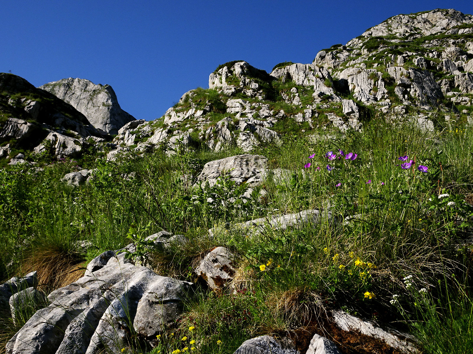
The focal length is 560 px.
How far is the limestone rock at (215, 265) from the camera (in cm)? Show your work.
Edges: (205, 280), (232, 253)
Real size ~ 14.2 cm
Apparent size = sqrt((232 - 205)**2 + (280 - 253)**2) = 38 px
Depth = focal length * real size / apparent size = 560 * 14.2 / 38 = 209.3 cm
